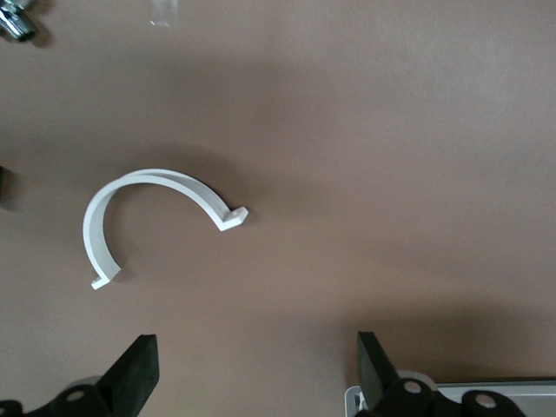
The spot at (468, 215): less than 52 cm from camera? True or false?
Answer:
True.
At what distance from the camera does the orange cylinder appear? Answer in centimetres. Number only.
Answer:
Not in this picture.
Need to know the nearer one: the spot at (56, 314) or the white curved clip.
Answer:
white curved clip
